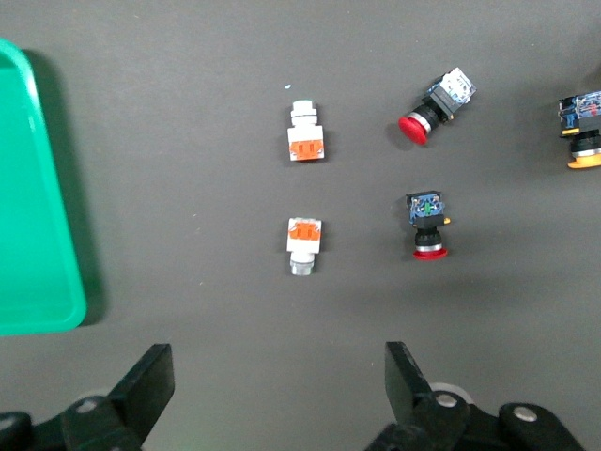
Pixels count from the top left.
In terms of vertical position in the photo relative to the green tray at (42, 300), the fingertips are further down.
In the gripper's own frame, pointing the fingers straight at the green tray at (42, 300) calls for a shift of 32.4 centimeters to the left and 5.4 centimeters down.
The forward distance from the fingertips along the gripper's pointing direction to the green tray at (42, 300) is 29.3 centimeters.
